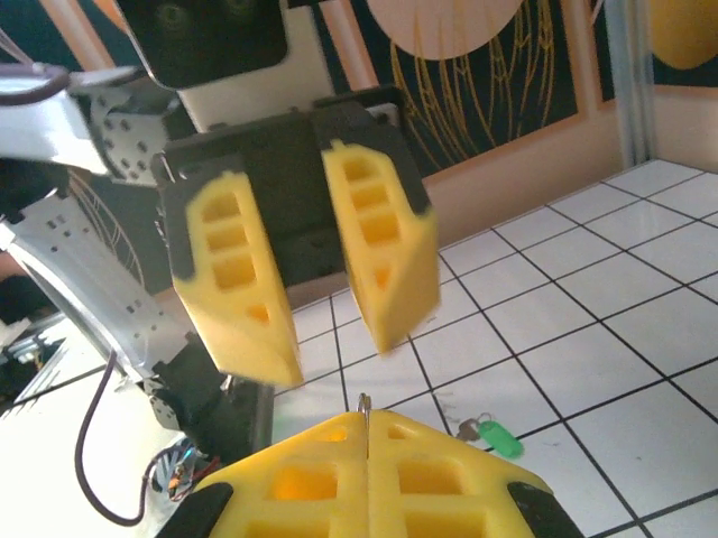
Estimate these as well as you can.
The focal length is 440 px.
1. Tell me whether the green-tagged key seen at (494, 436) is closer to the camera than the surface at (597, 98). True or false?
True.
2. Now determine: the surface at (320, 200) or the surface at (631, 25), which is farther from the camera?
The surface at (631, 25).
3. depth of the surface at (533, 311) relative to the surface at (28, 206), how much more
Approximately 153 mm.
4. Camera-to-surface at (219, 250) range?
Approximately 126 mm.
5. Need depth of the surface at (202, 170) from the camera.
Approximately 142 mm.
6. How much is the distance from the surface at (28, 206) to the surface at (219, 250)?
Approximately 371 mm.
